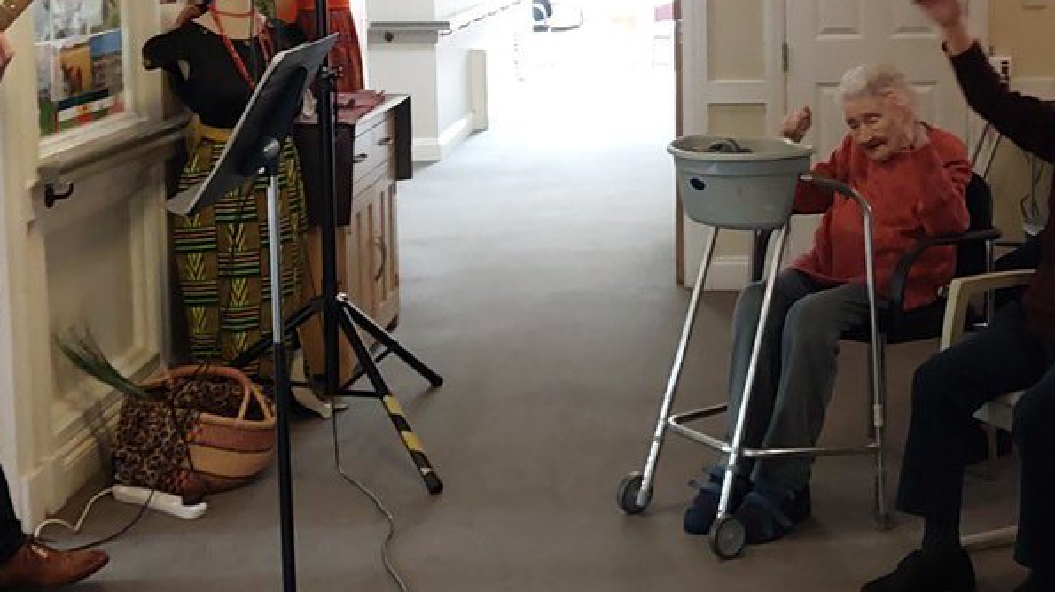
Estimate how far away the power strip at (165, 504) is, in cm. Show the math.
Edge pixels: (110, 489), (206, 513)
Real size ≈ 25.3 cm
Size in the image = √((206 − 110)² + (513 − 489)²) = 99 px
Focal length ≈ 1570 px
Depth = focal length × real size / size in the image = 1570 × 25.3 / 99 = 401.2 cm
